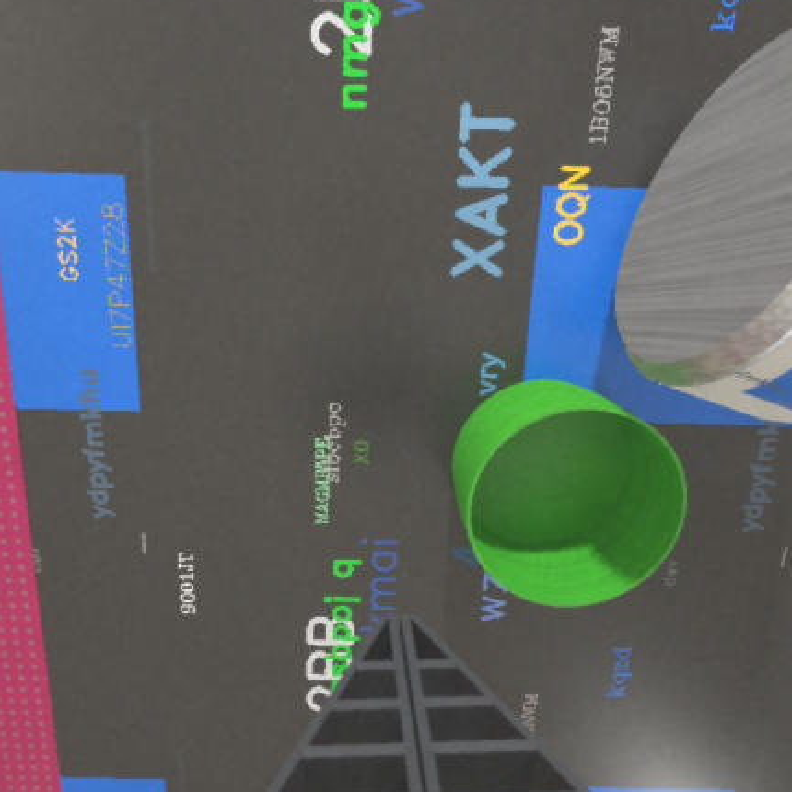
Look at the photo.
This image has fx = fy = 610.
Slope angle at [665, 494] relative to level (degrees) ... 89 degrees
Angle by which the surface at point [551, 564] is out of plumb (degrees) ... 3 degrees
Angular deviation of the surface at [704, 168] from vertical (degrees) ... 0 degrees
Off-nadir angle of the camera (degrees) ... 16 degrees
